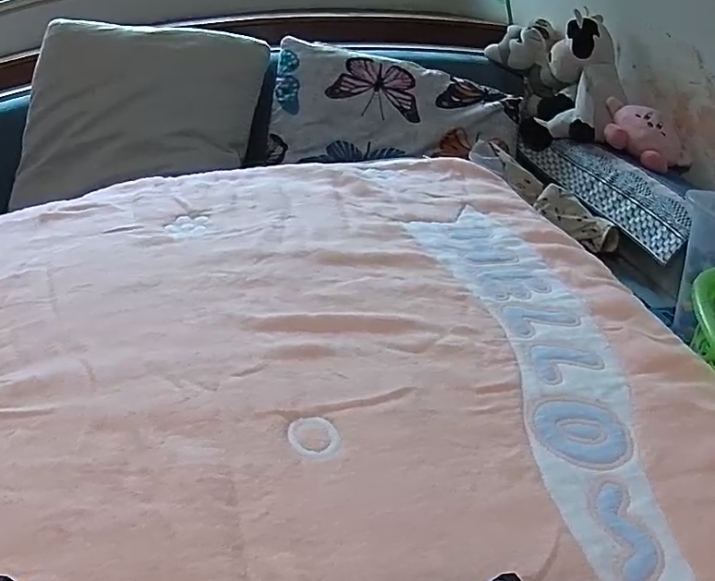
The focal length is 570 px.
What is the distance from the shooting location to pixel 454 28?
1.601 m

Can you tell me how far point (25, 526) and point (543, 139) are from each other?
1367 mm

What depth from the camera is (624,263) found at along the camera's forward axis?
1.112 metres

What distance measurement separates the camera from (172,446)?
0.250 m

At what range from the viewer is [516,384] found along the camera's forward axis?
307 mm

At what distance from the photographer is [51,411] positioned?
26.8cm

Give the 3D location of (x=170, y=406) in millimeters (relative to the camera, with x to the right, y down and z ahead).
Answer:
(-95, 58, 275)

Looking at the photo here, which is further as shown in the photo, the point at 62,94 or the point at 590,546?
the point at 62,94

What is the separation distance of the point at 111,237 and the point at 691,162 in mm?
1228

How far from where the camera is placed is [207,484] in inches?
9.17

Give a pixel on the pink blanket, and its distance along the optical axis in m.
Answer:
[206, 394], 0.285 m

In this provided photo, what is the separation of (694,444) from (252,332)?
0.878ft

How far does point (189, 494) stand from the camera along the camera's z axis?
226 millimetres

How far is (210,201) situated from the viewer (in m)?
0.515

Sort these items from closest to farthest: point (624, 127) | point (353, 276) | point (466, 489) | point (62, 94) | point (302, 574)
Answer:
point (302, 574) < point (466, 489) < point (353, 276) < point (62, 94) < point (624, 127)

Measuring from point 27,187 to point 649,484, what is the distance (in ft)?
3.922

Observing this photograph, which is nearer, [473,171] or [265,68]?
[473,171]

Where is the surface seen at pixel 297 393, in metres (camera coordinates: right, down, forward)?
(-0.031, 0.053, 0.290)
